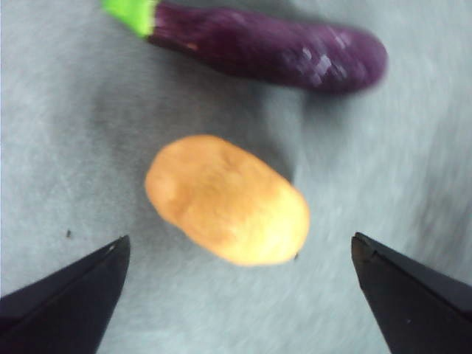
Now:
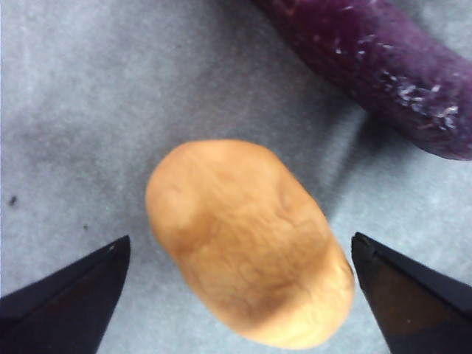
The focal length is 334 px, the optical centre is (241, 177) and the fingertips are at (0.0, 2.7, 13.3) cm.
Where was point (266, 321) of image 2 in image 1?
[249, 241]
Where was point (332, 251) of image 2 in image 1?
[276, 182]
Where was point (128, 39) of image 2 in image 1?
[104, 104]
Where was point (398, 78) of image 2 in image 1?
[278, 54]
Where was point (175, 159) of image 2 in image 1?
[155, 162]
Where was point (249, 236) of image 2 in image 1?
[213, 189]
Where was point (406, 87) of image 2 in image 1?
[286, 57]
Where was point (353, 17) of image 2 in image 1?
[230, 33]
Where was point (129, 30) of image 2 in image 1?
[102, 98]
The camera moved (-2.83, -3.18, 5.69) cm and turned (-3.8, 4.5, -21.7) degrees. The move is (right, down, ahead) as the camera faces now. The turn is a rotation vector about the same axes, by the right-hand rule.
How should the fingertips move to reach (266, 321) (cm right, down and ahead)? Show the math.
Same point in image 1: (249, 241)
Lens distortion: small
Corrected for the turn = (249, 241) rotated by (3.8, -4.5, 21.7) degrees = (203, 213)
Disparity in y = 213 − 321 = -108 px
Pixels from centre = 213 − 177 = 36 px
Depth = (focal length × move down − pixels from centre × move ahead) ÷ disparity = (334 × (-3.18) − 36 × 5.69) ÷ (-108) = (-1062.12 − 204.84) ÷ (-108) = -1266.96 ÷ (-108) = 11.7 cm
Right of the camera = (x − centre x) × depth ÷ focal length = (266 − 241) × 11.7 ÷ 334 = 0.9 cm
Down from the camera = (y − centre y) × depth ÷ focal length = (321 − 177) × 11.7 ÷ 334 = 5.0 cm
Offset = (right, down, depth) − fingertips = (0.9, 5.0, 11.7) − (0.0, 2.7, 13.3) = (0.9, 2.3, -1.6) cm
If I closed now, would that point be between the fingertips? maybe
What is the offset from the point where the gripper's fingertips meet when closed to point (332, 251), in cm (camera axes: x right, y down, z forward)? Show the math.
Same point in image 1: (276, 182)
Lens distortion: small
Corrected for the turn = (276, 182) rotated by (3.8, -4.5, 21.7) degrees = (250, 168)
Disparity in y = 168 − 251 = -83 px
Pixels from centre = 168 − 177 = -9 px
Depth = (focal length × move down − pixels from centre × move ahead) ÷ disparity = (334 × (-3.18) − (-9) × 5.69) ÷ (-83) = (-1062.12 − (-51.21)) ÷ (-83) = -1010.91 ÷ (-83) = 12.2 cm
Right of the camera = (x − centre x) × depth ÷ focal length = (332 − 241) × 12.2 ÷ 334 = 3.3 cm
Down from the camera = (y − centre y) × depth ÷ focal length = (251 − 177) × 12.2 ÷ 334 = 2.7 cm
Offset = (right, down, depth) − fingertips = (3.3, 2.7, 12.2) − (0.0, 2.7, 13.3) = (3.3, 0.0, -1.1) cm
If I closed now, would that point be between the fingertips? maybe
